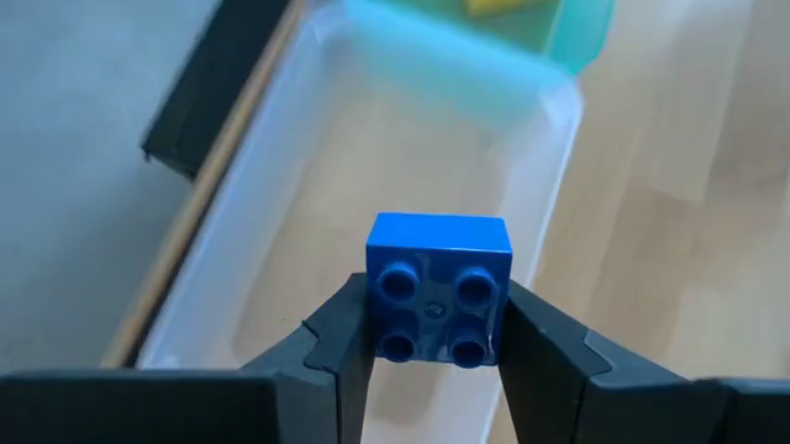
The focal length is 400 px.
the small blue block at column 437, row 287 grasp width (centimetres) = 3.1
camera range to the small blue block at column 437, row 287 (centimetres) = 9.0
